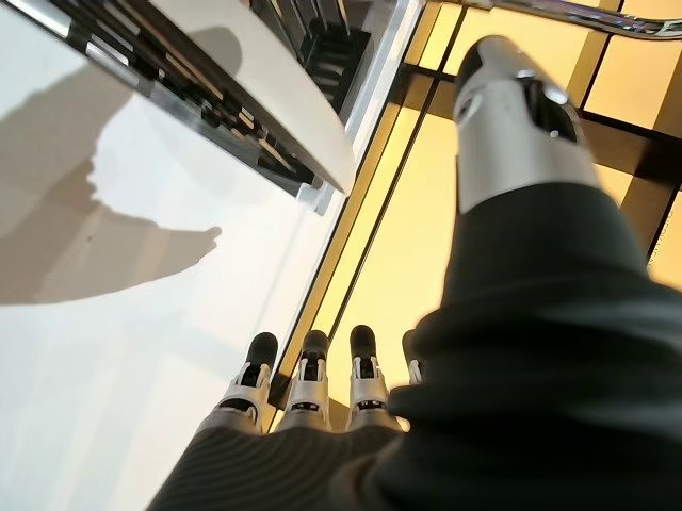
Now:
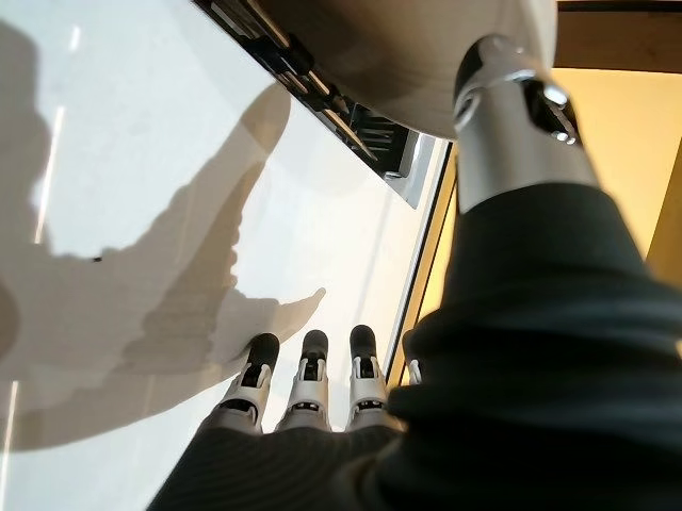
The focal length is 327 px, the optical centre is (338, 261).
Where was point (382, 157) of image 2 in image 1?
[299, 169]
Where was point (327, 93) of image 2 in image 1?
[252, 125]
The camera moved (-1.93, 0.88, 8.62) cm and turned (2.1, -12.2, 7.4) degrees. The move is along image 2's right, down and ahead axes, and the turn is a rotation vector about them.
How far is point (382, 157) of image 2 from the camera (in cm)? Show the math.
Same point in image 1: (299, 169)
Lens distortion: small
With the camera's turn undone = (299, 169) rotated by (-2.1, 12.2, -7.4) degrees = (358, 184)
Shift in y = 184 - 157 = 27 px
Pixels from centre = 184 - 261 = -77 px
Depth = (focal length * move down - pixels from centre * move ahead) / shift = (327 * 0.88 - (-77) * 8.62) / 27 = (287.76 - (-663.74)) / 27 = 951.5 / 27 = 35.2 cm
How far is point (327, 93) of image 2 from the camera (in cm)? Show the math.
Same point in image 1: (252, 125)
Lens distortion: small
With the camera's turn undone = (252, 125) rotated by (-2.1, 12.2, -7.4) degrees = (309, 151)
Shift in y = 151 - 93 = 58 px
Pixels from centre = 151 - 261 = -110 px
Depth = (focal length * move down - pixels from centre * move ahead) / shift = (327 * 0.88 - (-110) * 8.62) / 58 = (287.76 - (-948.2)) / 58 = 1235.96 / 58 = 21.3 cm
